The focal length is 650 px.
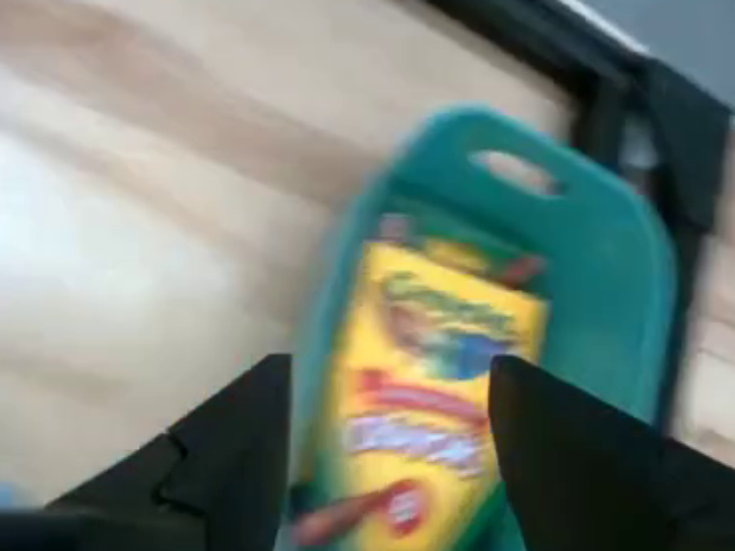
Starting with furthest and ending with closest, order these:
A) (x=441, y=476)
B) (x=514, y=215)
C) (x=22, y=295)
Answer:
(x=514, y=215) → (x=441, y=476) → (x=22, y=295)

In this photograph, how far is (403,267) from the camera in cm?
21.2

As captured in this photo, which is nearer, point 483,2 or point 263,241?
point 263,241

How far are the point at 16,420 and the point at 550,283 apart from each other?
184 mm

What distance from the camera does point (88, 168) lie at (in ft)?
0.636

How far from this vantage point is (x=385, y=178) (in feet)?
0.610

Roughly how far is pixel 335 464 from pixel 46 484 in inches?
3.31

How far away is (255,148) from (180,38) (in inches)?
1.70

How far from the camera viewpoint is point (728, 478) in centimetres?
6.6

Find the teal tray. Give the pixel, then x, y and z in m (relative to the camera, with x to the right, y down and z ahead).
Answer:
(600, 247), at (0.080, -0.010, 0.227)

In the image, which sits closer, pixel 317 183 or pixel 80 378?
pixel 80 378

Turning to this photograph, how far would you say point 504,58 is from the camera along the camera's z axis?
0.273 meters

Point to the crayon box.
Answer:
[435,386]

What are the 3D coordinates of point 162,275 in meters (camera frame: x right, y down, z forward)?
(-0.065, 0.000, 0.202)

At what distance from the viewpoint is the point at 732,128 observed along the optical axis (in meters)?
0.300

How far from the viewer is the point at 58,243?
18.8cm

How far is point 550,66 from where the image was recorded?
0.906 feet

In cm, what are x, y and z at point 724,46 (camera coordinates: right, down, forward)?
(88.0, -56.8, 164.3)
